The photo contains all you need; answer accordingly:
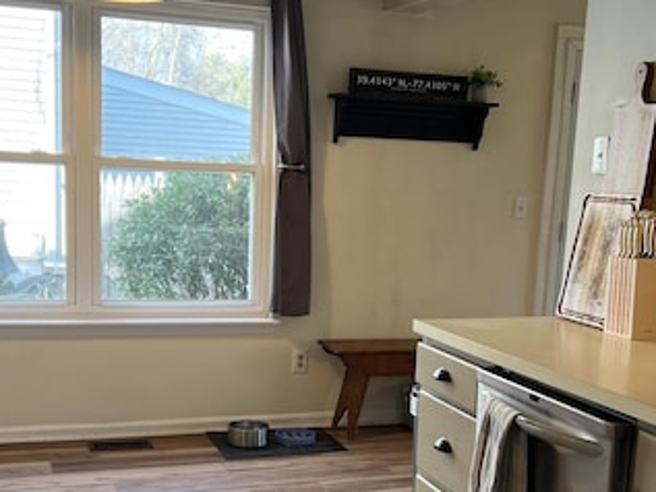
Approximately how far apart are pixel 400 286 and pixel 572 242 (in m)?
1.87

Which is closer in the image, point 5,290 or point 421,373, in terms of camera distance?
point 421,373

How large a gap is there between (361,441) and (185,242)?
1.31m

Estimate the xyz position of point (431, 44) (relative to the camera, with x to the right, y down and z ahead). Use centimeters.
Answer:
(53, -102, 489)

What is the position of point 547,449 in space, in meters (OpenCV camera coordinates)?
(0.52, 0.49, 2.20)

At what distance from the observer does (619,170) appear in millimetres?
2931

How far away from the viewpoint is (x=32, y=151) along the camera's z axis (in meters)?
4.34

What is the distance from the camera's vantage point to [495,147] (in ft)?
16.5

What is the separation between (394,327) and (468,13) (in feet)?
5.45

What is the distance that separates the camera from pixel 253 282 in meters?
4.74

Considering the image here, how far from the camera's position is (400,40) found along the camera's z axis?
4842mm

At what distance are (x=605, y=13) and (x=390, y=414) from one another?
2558mm

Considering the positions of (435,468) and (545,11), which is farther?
(545,11)

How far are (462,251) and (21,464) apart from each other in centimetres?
245

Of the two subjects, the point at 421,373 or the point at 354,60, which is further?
the point at 354,60

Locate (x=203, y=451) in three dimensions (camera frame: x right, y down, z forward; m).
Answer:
(-0.58, 0.97, 4.36)

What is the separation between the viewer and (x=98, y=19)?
4.39 metres

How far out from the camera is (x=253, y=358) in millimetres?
4727

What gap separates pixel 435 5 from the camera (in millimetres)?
4575

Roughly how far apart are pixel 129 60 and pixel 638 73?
8.08 feet

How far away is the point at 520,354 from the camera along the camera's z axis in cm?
238
